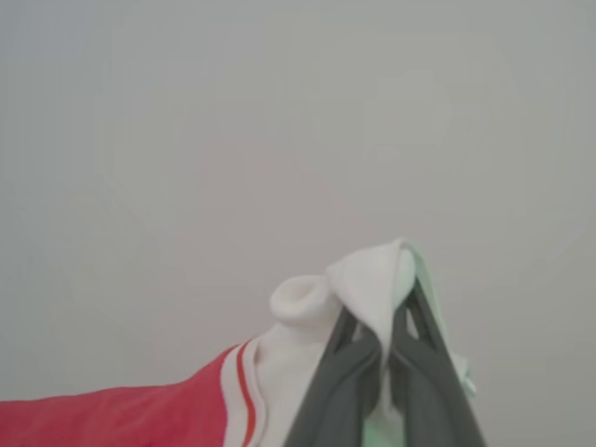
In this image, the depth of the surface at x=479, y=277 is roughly 14.7 inches.
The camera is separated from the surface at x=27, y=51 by 18.4 inches.
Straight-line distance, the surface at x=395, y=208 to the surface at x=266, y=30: 7.6 inches.
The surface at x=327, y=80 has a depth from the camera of 14.9 inches.
